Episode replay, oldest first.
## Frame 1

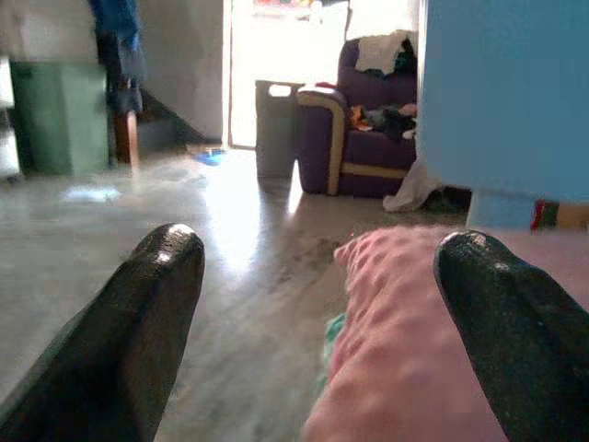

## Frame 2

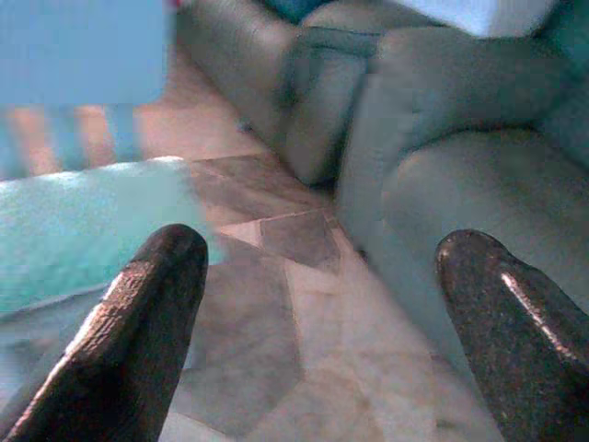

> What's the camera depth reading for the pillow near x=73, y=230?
approximately 22.4 inches
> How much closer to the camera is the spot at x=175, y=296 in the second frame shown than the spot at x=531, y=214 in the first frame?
9.5 inches
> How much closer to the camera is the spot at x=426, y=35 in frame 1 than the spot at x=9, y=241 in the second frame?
9.5 inches
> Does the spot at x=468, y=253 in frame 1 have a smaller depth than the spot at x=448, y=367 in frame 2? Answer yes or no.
yes
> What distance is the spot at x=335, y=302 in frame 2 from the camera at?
approximately 39.7 inches
